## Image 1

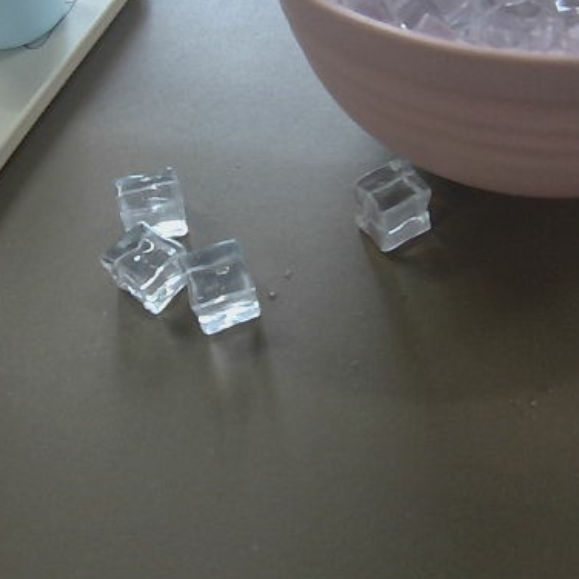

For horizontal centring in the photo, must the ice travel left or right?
left
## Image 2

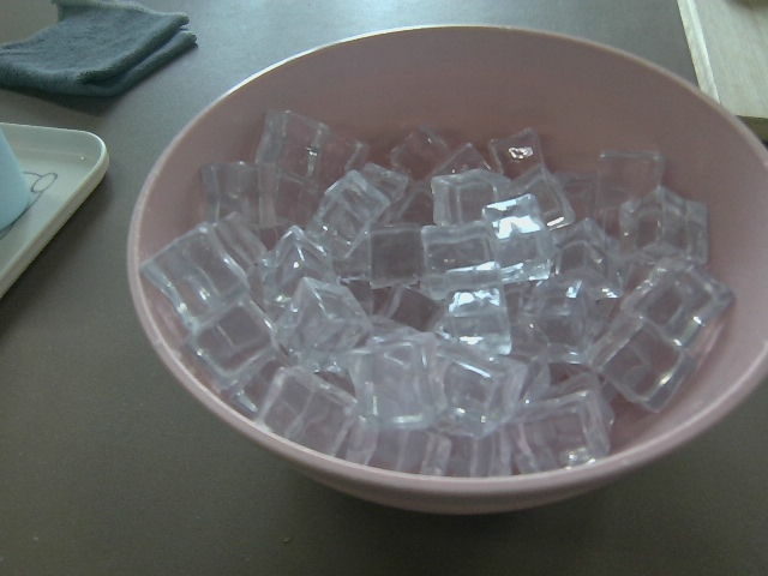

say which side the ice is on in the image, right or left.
right
